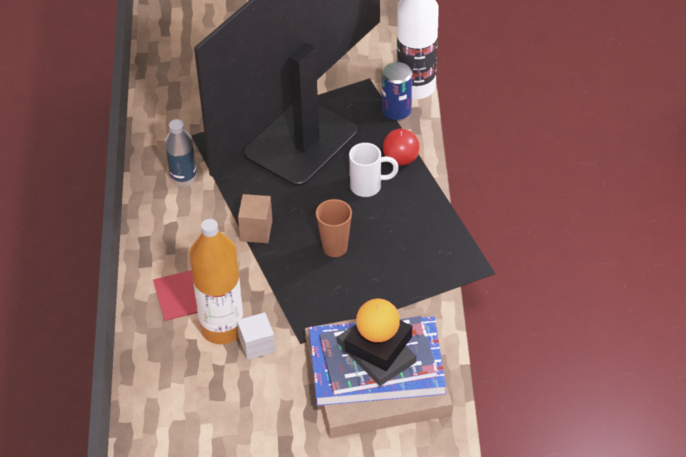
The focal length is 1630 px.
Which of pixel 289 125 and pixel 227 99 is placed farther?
pixel 289 125

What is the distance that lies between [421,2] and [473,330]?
909 mm

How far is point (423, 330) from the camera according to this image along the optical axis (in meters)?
3.132

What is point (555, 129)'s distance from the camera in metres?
4.422

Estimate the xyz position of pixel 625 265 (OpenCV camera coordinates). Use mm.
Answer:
(712, 94, 4108)

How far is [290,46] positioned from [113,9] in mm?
1573

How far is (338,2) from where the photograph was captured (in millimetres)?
3409

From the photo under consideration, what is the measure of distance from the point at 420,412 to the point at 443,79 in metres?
1.677

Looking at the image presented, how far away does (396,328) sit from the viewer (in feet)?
9.891

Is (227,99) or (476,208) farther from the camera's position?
(476,208)

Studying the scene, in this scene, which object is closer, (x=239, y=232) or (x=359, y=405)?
(x=359, y=405)

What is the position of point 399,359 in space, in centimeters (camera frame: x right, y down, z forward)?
(10.5, 24.6, 306.1)

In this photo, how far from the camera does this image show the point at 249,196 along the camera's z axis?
11.051 feet

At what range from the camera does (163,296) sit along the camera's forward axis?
3.298m

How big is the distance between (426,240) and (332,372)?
44.0 centimetres

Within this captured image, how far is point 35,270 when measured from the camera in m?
4.135

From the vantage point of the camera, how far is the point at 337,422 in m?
3.050
